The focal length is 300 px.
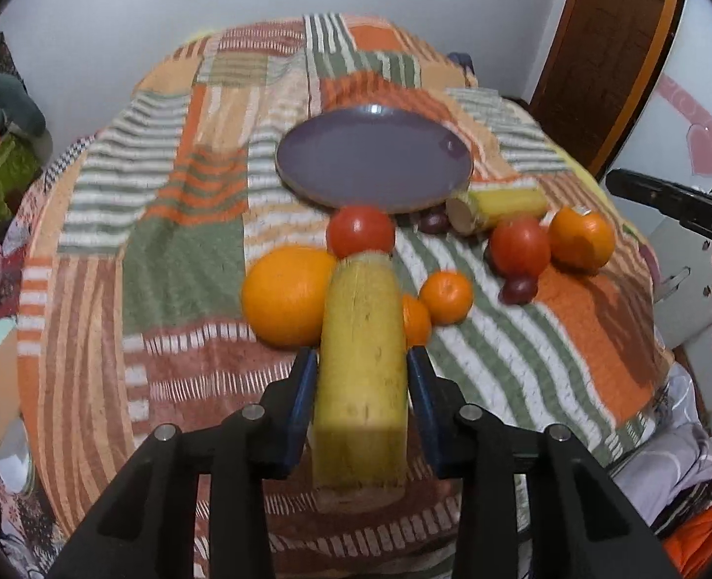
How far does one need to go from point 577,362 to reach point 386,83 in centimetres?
47.7

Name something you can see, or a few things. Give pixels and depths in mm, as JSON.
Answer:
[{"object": "tomato", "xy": [361, 231], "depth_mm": 188}, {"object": "banana", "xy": [361, 355], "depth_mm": 108}, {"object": "striped blanket", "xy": [166, 266], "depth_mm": 197}, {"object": "purple plate", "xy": [373, 162], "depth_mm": 273}, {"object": "dark grape", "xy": [518, 289], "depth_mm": 183}]

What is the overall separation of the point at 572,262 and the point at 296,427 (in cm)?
24.4

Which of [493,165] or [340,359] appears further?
[493,165]

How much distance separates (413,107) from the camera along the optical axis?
349 millimetres

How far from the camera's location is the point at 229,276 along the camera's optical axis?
0.661 feet

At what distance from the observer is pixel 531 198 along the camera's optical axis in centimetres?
22.5

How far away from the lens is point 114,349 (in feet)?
0.53

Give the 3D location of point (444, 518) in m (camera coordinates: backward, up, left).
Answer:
(-0.119, -0.119, -0.044)

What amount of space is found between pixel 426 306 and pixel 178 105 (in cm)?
43.2

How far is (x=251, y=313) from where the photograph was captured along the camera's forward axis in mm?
162

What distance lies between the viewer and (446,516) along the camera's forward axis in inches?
4.69

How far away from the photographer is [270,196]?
0.792 ft

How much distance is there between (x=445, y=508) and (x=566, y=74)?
2.33m

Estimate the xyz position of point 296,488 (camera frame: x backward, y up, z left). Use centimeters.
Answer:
(-13.2, -10.5, 3.2)

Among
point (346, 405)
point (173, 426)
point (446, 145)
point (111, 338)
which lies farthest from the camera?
point (446, 145)

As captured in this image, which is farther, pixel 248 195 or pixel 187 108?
pixel 187 108

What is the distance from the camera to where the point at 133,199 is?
0.25 metres
